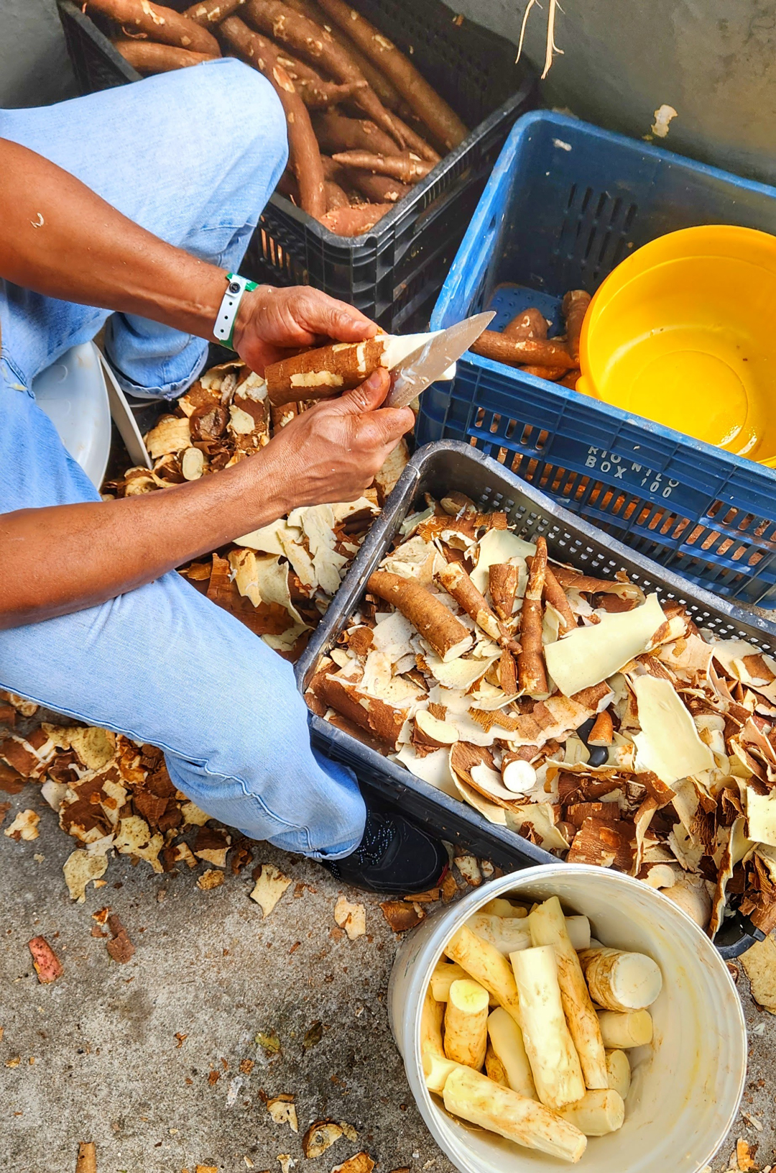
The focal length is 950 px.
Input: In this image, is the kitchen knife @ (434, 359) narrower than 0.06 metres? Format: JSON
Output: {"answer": true}
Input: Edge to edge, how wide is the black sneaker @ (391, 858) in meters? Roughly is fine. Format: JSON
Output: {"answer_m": 0.1}
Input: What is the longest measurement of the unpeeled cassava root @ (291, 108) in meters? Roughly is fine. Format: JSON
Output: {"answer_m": 0.3}
